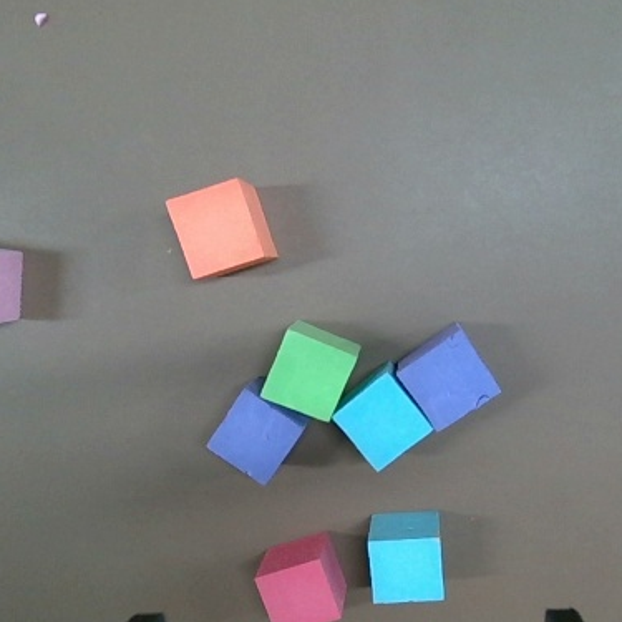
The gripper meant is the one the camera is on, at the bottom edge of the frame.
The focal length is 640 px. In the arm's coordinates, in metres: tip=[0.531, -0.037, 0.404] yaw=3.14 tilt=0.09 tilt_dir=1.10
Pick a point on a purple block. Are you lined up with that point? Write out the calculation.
Purple block: pixel (447, 375)
Where the gripper would land: (400, 373)
Gap right in the image ≈ 0.037 m
Gap up in the image ≈ -0.002 m
Image right, in the arm's axes = (cos(yaw), sin(yaw)) = (cos(3.14), sin(3.14)) = (-1.000, 0.002)
Image up, in the arm's axes = (-sin(yaw), cos(yaw)) = (-0.002, -1.000)
Move = gap right * image right + gap up * image up = 0.037 * (-1.000, 0.002) + (-0.002) * (-0.002, -1.000) = (-0.037, 0.002) m
Target = tip + move = (0.531, -0.037) + (-0.037, 0.002) = (0.494, -0.035) m
Distance to move = sqrt((-0.037)^2 + 0.002^2) = 0.037 m
Lined up (within 0.02 m)? 0.037 >= 0.02, so no
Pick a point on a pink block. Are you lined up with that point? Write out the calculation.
Pink block: pixel (302, 586)
Where the gripper would land: (400, 373)
Gap right in the image ≈ -0.086 m
Gap up in the image ≈ -0.184 m
Image right, in the arm's axes = (cos(yaw), sin(yaw)) = (cos(3.14), sin(3.14)) = (-1.000, 0.002)
Image up, in the arm's axes = (-sin(yaw), cos(yaw)) = (-0.002, -1.000)
Move = gap right * image right + gap up * image up = -0.086 * (-1.000, 0.002) + (-0.184) * (-0.002, -1.000) = (0.086, 0.184) m
Target = tip + move = (0.531, -0.037) + (0.086, 0.184) = (0.617, 0.147) m
Distance to move = sqrt(0.086^2 + 0.184^2) = 0.203 m
Lined up (within 0.02 m)? 0.203 >= 0.02, so no
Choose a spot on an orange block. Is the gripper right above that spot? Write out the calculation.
Orange block: pixel (221, 226)
Where the gripper would land: (400, 373)
Gap right in the image ≈ -0.133 m
Gap up in the image ≈ 0.116 m
Image right, in the arm's axes = (cos(yaw), sin(yaw)) = (cos(3.14), sin(3.14)) = (-1.000, 0.002)
Image up, in the arm's axes = (-sin(yaw), cos(yaw)) = (-0.002, -1.000)
Move = gap right * image right + gap up * image up = -0.133 * (-1.000, 0.002) + 0.116 * (-0.002, -1.000) = (0.133, -0.116) m
Target = tip + move = (0.531, -0.037) + (0.133, -0.116) = (0.664, -0.153) m
Distance to move = sqrt(0.133^2 + (-0.116)^2) = 0.176 m
Lined up (within 0.02 m)? 0.176 >= 0.02, so no
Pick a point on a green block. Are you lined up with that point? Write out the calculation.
Green block: pixel (314, 365)
Where the gripper would land: (400, 373)
Gap right in the image ≈ -0.067 m
Gap up in the image ≈ 0.008 m
Image right, in the arm's axes = (cos(yaw), sin(yaw)) = (cos(3.14), sin(3.14)) = (-1.000, 0.002)
Image up, in the arm's axes = (-sin(yaw), cos(yaw)) = (-0.002, -1.000)
Move = gap right * image right + gap up * image up = -0.067 * (-1.000, 0.002) + 0.008 * (-0.002, -1.000) = (0.067, -0.008) m
Target = tip + move = (0.531, -0.037) + (0.067, -0.008) = (0.598, -0.045) m
Distance to move = sqrt(0.067^2 + (-0.008)^2) = 0.067 m
Lined up (within 0.02 m)? 0.067 >= 0.02, so no
